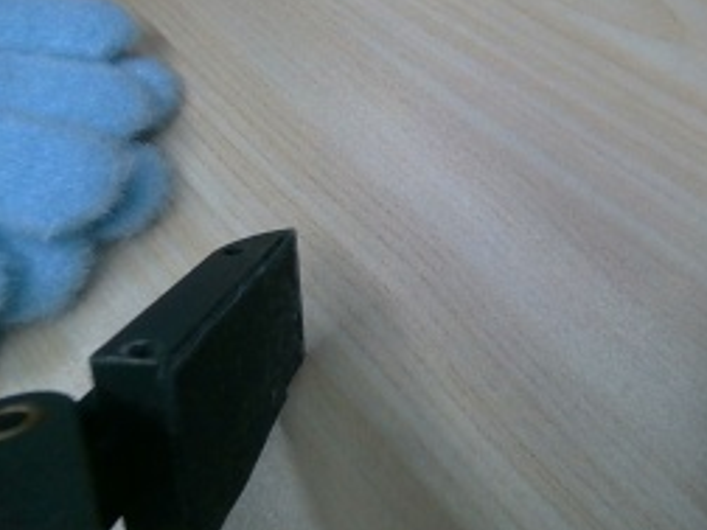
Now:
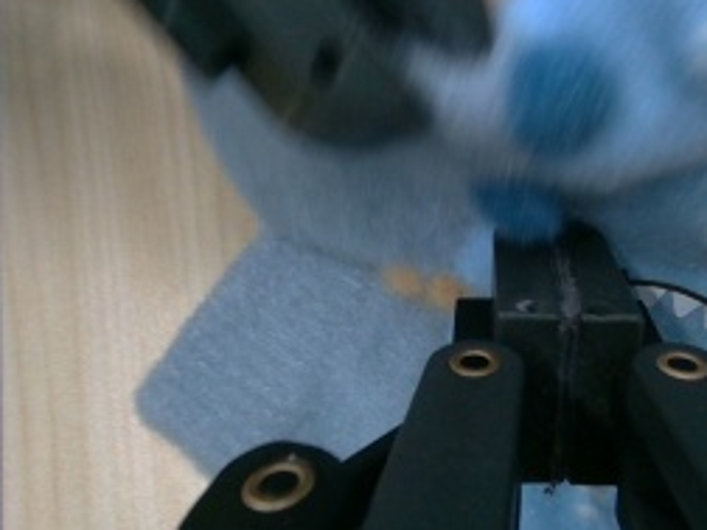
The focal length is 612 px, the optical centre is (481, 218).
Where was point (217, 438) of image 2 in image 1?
out of view
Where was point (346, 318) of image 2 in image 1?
out of view
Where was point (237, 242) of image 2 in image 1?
out of view
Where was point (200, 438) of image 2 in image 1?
out of view
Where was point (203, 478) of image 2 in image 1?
out of view
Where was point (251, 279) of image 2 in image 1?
out of view
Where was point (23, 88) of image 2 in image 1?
out of view
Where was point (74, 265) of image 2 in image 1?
out of view
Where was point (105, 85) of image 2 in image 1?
out of view
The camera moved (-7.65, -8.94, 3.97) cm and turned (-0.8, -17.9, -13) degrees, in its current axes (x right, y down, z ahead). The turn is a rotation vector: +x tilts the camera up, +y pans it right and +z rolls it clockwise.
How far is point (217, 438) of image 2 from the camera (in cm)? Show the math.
Match in image 1: out of view, so can't triangulate
Depth ≈ 12.9 cm
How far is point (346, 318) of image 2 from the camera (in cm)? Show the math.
Match in image 1: out of view, so can't triangulate
Depth ≈ 13.8 cm
